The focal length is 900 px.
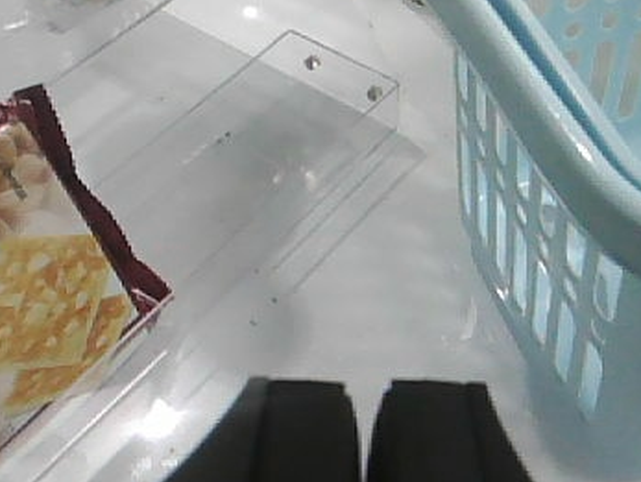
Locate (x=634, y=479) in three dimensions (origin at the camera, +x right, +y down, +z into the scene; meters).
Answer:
(0.128, 0.097, 0.364)

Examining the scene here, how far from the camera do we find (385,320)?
426mm

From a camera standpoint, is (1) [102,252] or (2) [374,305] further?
(2) [374,305]

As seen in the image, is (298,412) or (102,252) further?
(102,252)

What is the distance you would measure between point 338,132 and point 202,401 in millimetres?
179

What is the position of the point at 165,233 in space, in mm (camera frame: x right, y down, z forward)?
(-79, -4, 469)

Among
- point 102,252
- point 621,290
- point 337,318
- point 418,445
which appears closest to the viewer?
point 418,445

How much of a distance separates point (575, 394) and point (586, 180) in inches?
5.90

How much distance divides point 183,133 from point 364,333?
6.66 inches

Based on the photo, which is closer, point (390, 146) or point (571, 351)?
point (571, 351)

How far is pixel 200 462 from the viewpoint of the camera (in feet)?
0.314

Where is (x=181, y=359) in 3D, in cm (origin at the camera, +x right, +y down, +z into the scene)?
(-6.3, 5.4, 42.0)

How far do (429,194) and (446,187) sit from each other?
0.011 metres

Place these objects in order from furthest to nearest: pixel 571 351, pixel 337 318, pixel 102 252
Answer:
pixel 337 318
pixel 102 252
pixel 571 351

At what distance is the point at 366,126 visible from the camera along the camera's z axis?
20.08 inches

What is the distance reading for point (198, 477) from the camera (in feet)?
0.304

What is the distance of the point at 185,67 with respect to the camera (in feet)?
1.810

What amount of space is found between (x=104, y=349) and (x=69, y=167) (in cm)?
8.2

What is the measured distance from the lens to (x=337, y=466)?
9.6 cm

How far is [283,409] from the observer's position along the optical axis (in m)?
0.109

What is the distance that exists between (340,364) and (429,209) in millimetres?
103

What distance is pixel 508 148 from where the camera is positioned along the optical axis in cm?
33.1

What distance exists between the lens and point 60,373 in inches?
15.02
